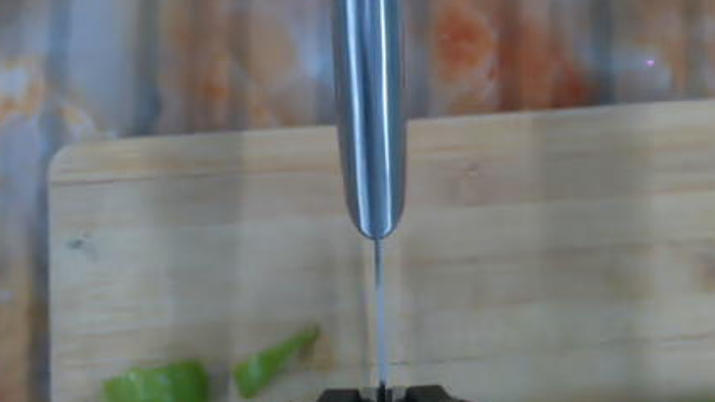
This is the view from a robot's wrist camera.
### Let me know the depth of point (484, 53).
33.6 cm

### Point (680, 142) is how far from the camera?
30.7 cm

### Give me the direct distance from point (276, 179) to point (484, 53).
10.8 cm

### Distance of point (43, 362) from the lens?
33.1 cm

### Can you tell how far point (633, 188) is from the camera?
30.5 cm

